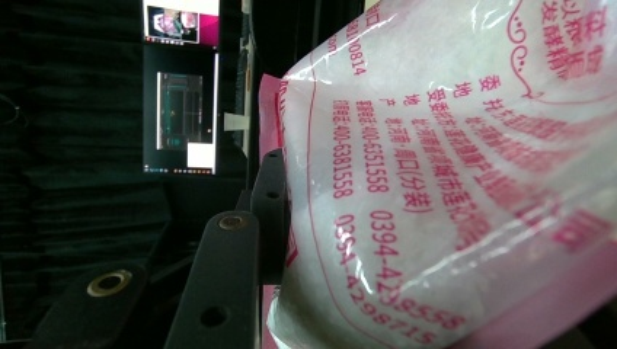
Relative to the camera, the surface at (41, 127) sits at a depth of 1.9 m.
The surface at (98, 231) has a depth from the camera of 2.1 m.
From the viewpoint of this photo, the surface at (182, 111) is 1.7 m away.
